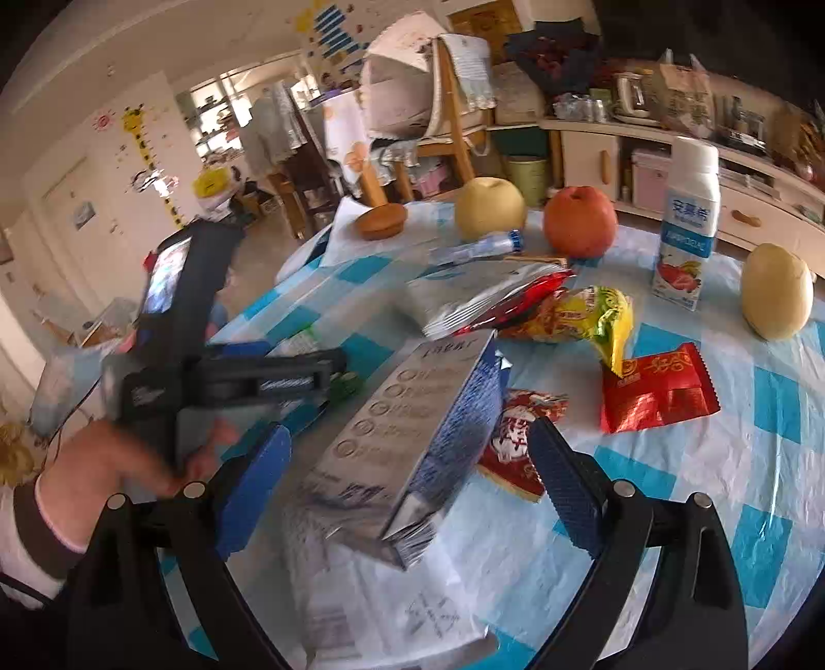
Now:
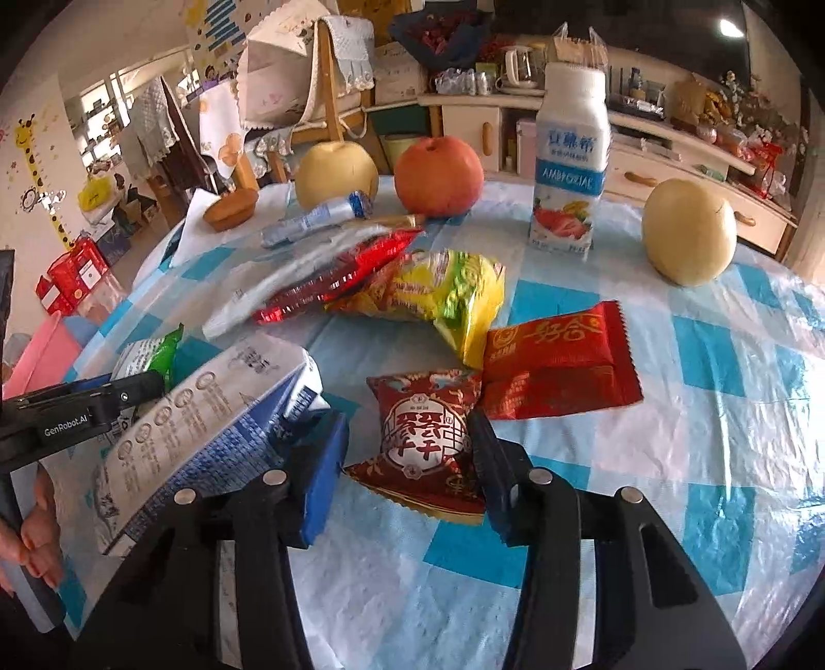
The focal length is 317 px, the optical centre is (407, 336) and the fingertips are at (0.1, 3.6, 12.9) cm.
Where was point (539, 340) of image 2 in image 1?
[655, 370]
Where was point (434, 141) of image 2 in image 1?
[577, 188]
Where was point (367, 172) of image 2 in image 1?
[519, 209]
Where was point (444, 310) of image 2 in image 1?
[596, 330]
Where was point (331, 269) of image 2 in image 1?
[511, 298]
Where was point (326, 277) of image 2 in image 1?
[504, 304]
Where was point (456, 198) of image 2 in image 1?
[594, 243]
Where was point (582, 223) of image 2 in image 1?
[694, 279]
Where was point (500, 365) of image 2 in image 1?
[625, 389]
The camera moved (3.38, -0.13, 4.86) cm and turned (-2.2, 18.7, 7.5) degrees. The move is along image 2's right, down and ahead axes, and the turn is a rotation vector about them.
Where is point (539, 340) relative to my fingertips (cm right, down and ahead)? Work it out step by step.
Match in image 1: (655, 370)
Lens distortion: too large to triangulate
Depth ≈ 12.7 cm
Right of the camera ≈ 5.6 cm
Down from the camera ≈ 0.2 cm
Offset = (right, down, depth) - fingertips = (5.6, 0.2, 12.7) - (0.1, 3.6, 12.9) = (5.5, -3.4, -0.2) cm
If I closed now, would that point be between the fingertips? no
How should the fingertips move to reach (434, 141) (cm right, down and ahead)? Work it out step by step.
Match in image 1: (577, 188)
Lens distortion: too large to triangulate
Depth ≈ 22.8 cm
Right of the camera ≈ 2.3 cm
Down from the camera ≈ -16.4 cm
Offset = (right, down, depth) - fingertips = (2.3, -16.4, 22.8) - (0.1, 3.6, 12.9) = (2.2, -20.0, 9.9) cm
If I closed now, would that point be between the fingertips? no
